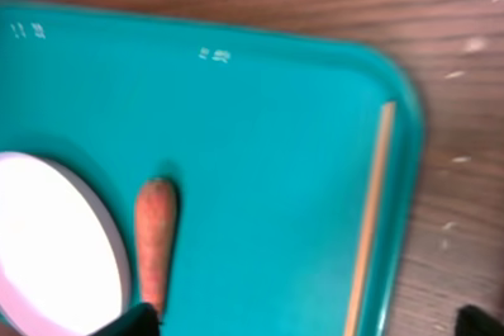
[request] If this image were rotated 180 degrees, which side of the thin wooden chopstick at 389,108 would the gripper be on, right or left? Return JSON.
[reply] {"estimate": "right"}
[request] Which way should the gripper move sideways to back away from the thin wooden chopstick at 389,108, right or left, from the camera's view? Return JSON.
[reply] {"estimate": "left"}
